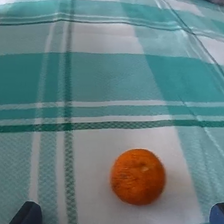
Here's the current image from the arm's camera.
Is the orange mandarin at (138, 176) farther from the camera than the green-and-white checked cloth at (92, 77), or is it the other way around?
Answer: green-and-white checked cloth
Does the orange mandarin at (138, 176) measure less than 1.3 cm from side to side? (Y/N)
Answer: N.
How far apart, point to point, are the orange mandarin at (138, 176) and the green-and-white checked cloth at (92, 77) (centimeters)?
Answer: 11.2
